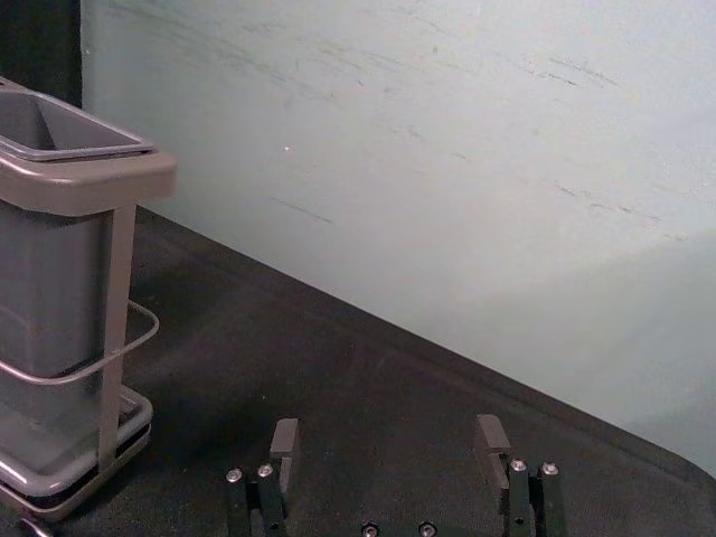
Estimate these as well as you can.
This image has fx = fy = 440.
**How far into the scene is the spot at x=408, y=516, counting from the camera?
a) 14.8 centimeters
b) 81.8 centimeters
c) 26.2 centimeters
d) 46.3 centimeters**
c)

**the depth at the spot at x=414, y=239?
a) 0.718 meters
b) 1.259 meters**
a)

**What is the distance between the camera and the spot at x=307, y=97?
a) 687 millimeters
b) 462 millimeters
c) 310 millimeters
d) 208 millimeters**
a)

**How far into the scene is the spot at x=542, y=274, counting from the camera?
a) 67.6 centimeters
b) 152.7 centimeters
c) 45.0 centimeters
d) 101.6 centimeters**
a)

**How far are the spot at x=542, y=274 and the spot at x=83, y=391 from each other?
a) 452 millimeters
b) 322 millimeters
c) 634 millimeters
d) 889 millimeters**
c)

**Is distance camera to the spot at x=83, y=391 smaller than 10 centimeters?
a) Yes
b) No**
b)

